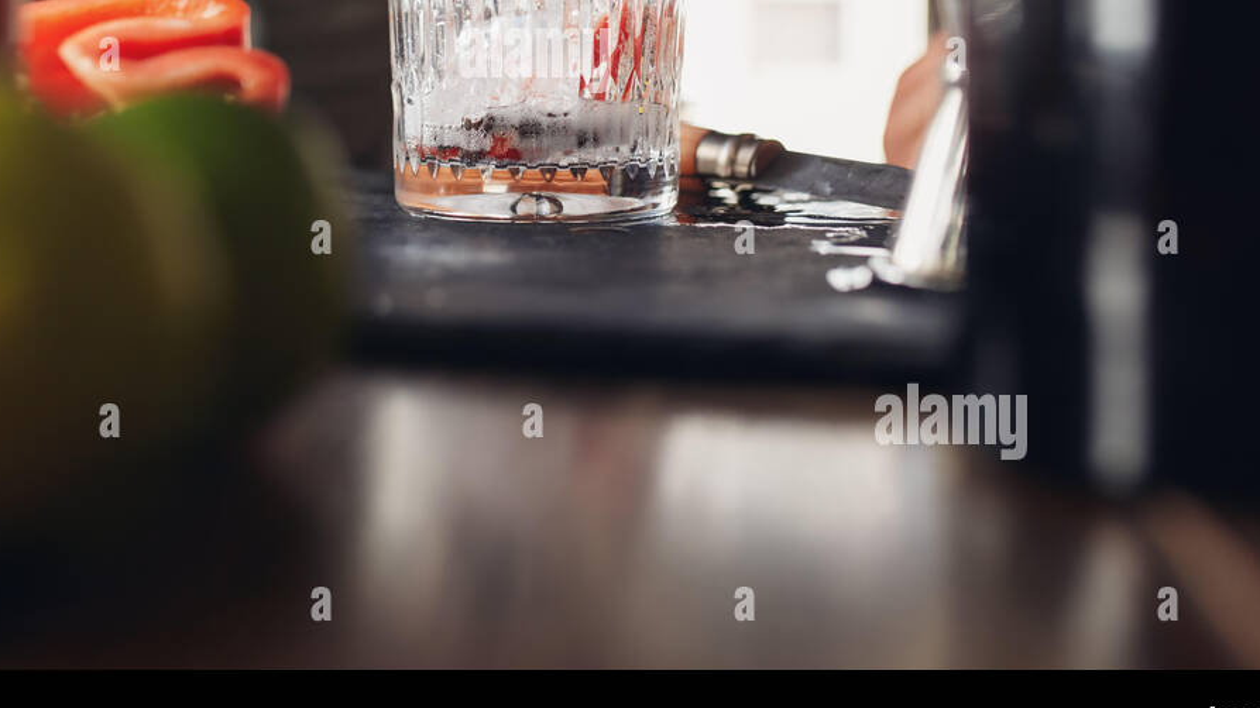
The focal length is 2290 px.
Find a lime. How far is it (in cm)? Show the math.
Location: (257, 229)
Edges: (194, 93), (319, 368)
Span in the image = √((319 - 194)² + (368 - 93)²) = 302 px
Real span ≈ 5.0 cm
Depth = focal length × real span / span in the image = 2290 × 5.0 / 302 = 37.9 cm
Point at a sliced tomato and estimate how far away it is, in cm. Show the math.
Location: (184, 75)
Edges: (69, 69), (291, 79)
Span in the image = √((291 - 69)² + (79 - 69)²) = 222 px
Real span ≈ 5.9 cm
Depth = focal length × real span / span in the image = 2290 × 5.9 / 222 = 60.9 cm
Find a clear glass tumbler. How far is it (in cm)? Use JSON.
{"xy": [536, 27], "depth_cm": 62.5}
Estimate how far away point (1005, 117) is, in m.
0.353
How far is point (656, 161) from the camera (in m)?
0.617
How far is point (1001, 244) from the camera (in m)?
0.354
